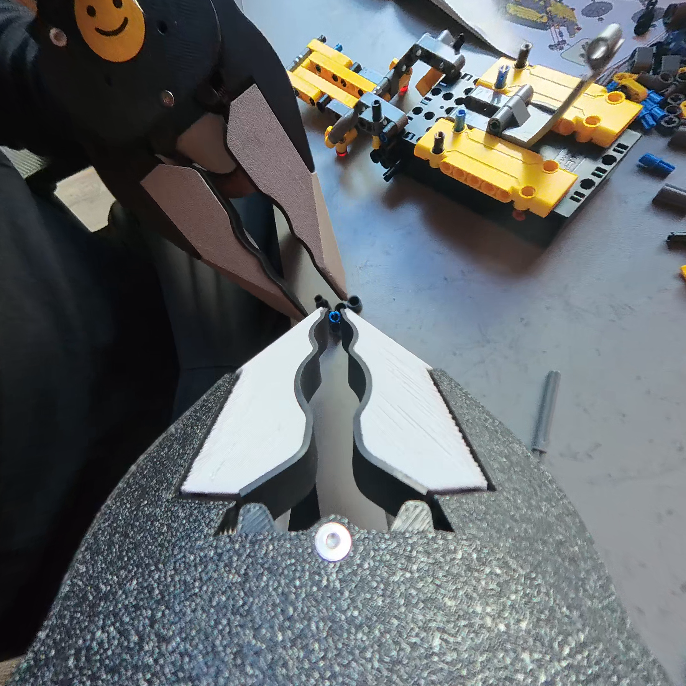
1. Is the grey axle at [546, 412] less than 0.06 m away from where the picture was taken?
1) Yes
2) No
2) No
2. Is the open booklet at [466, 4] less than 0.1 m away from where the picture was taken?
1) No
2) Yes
1) No
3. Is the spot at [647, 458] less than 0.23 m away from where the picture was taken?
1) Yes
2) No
1) Yes
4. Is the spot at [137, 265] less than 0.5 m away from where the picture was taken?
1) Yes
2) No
1) Yes
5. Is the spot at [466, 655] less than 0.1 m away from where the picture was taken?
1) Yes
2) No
1) Yes
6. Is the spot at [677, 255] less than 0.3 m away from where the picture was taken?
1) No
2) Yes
2) Yes
